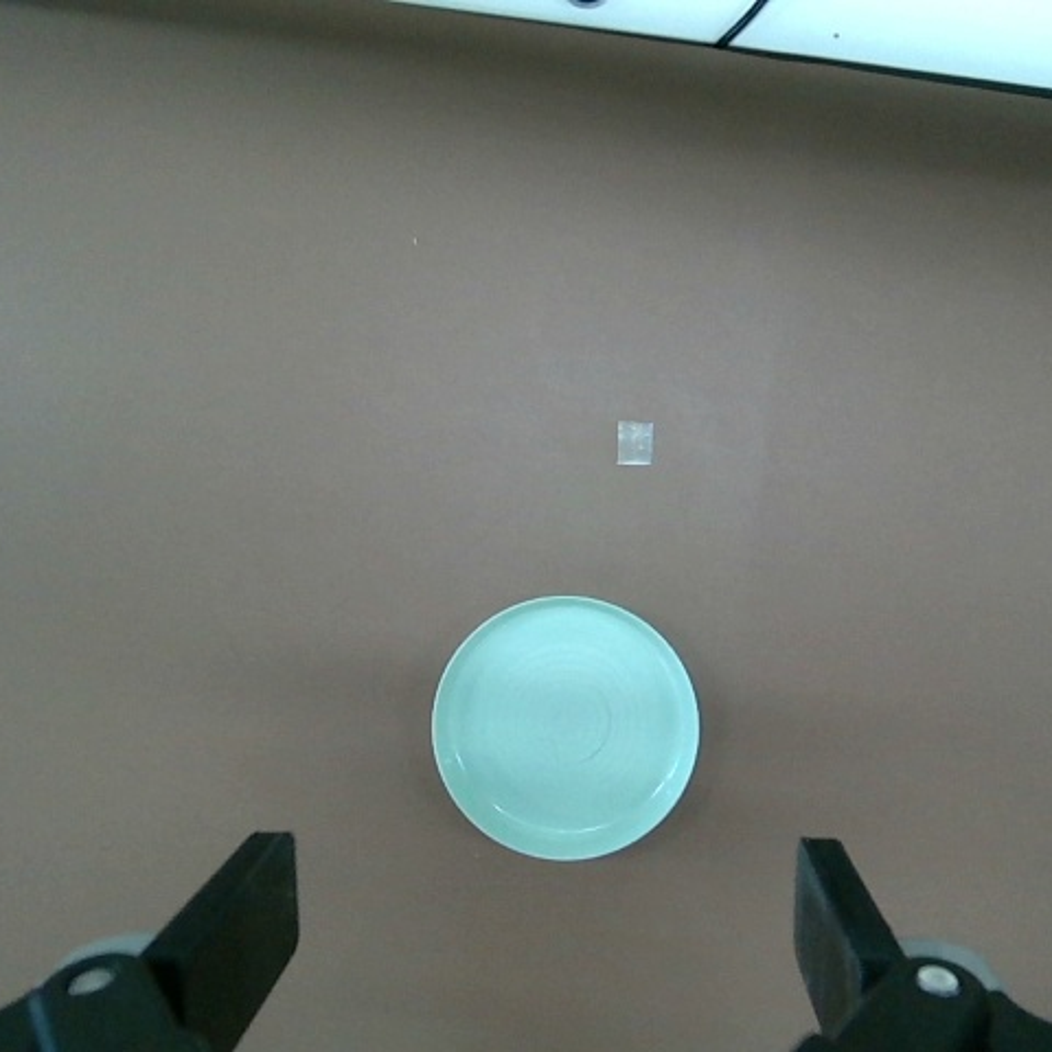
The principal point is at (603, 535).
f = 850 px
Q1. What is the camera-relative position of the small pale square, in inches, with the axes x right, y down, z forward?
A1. (0.8, -2.7, 23.5)

